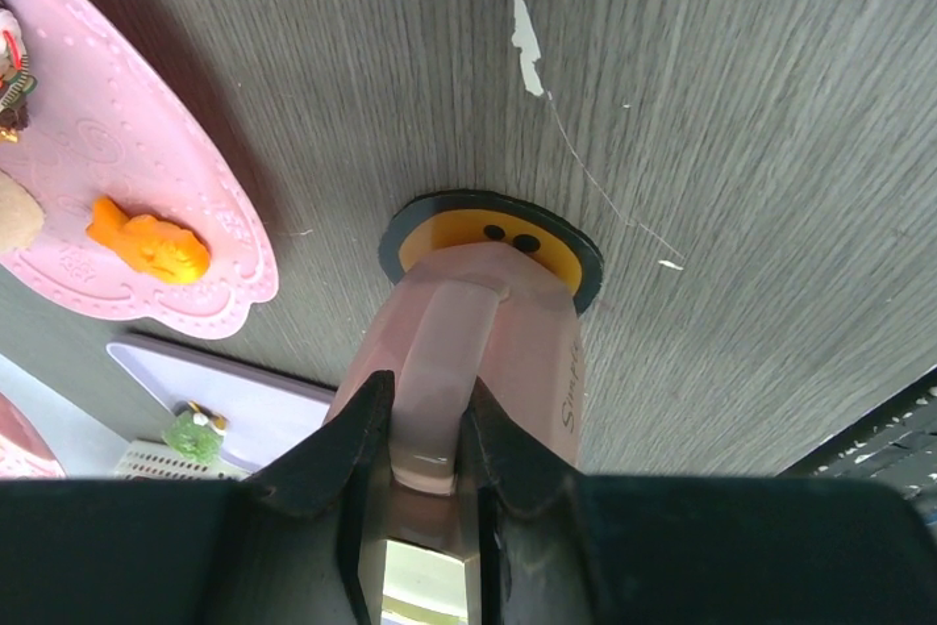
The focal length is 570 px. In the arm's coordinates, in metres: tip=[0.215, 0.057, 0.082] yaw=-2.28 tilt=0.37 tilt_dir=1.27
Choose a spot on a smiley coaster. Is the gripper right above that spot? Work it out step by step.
Smiley coaster: pixel (455, 217)
Spot straight below the gripper: (467, 272)
Offset right in the picture ≈ -0.014 m
Offset up in the picture ≈ -0.017 m (measured parallel to the ground, though from here the point appears above the landing spot)
Picture right, in the arm's axes = (cos(yaw), sin(yaw)) = (cos(-2.28), sin(-2.28)) = (-0.651, -0.759)
Picture up, in the arm's axes = (-sin(yaw), cos(yaw)) = (0.759, -0.651)
Move = offset right × picture right + offset up × picture up = -0.014 × (-0.651, -0.759) + (-0.017) × (0.759, -0.651) = (-0.004, 0.022) m
Target = tip + move = (0.215, 0.057) + (-0.004, 0.022) = (0.211, 0.079) m
Distance to move = √((-0.004)² + 0.022²) = 0.022 m
Lined up (within 0.02 m)? 0.022 ≥ 0.02, so no
